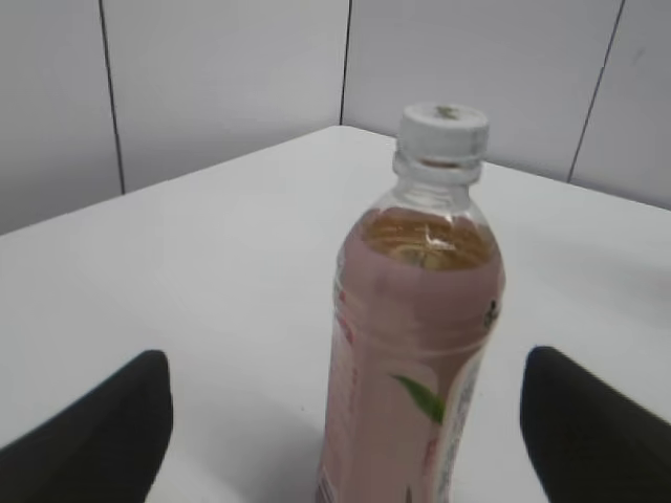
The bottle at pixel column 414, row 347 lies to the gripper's right.
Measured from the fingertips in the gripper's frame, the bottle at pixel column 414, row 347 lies 24 mm to the right, 24 mm down and 53 mm forward.
